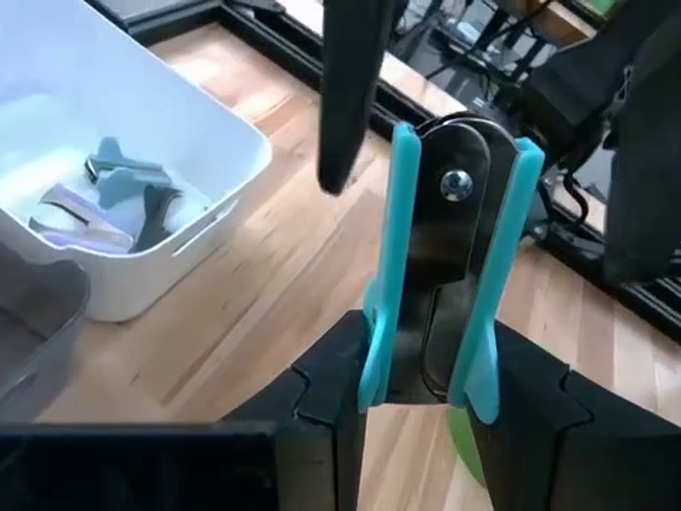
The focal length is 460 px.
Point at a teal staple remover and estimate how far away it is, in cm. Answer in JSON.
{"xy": [464, 172], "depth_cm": 7.5}
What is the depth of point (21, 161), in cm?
30.1
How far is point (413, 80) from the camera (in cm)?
61.9
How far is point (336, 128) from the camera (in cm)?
8.0
